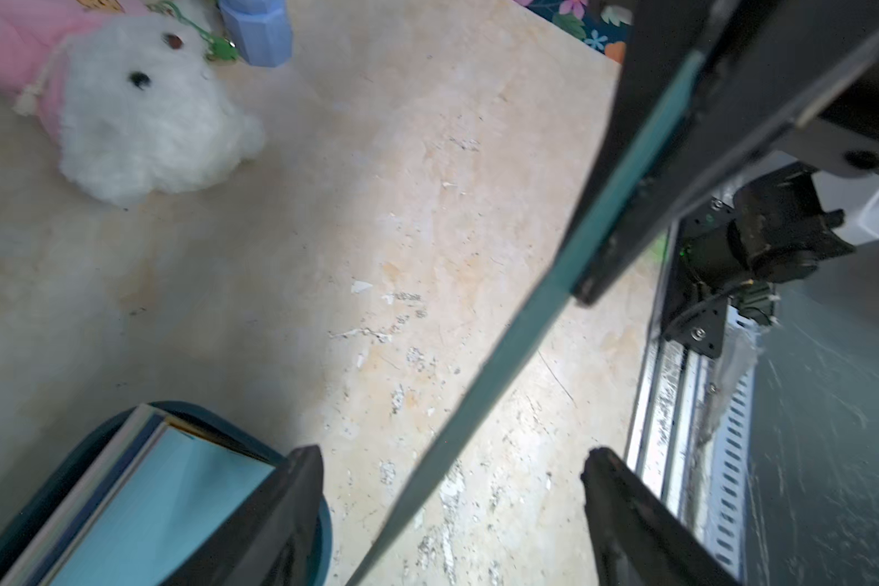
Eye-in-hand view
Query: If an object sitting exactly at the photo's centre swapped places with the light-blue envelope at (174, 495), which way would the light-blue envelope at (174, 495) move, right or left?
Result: right
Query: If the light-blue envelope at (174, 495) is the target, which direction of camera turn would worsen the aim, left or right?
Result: right
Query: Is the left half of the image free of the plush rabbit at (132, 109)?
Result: no
